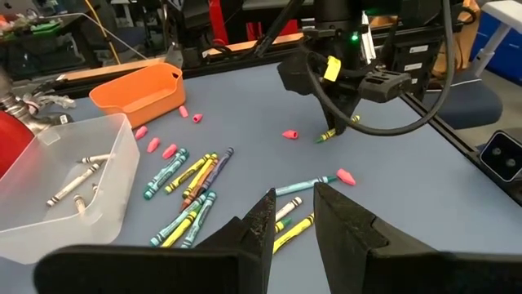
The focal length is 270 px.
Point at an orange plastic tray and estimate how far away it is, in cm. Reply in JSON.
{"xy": [143, 94], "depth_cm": 53.7}
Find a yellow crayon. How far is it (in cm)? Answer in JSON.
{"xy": [191, 171], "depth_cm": 36.2}
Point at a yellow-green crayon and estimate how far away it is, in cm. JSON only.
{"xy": [178, 232], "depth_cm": 29.0}
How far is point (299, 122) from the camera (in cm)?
42.4
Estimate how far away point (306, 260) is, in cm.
25.6
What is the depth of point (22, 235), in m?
0.247
